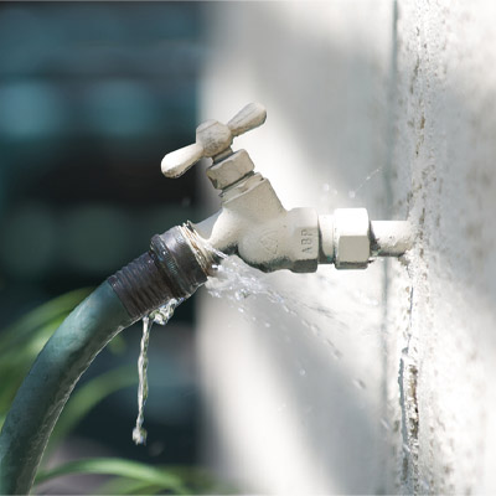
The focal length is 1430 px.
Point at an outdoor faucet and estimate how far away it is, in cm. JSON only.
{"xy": [268, 215], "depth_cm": 75.7}
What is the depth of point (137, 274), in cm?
73.1
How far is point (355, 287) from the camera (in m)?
0.957
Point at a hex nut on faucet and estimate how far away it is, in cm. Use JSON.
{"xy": [351, 238], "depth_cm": 74.6}
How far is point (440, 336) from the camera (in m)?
0.756
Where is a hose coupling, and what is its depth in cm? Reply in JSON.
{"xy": [161, 273], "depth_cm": 73.4}
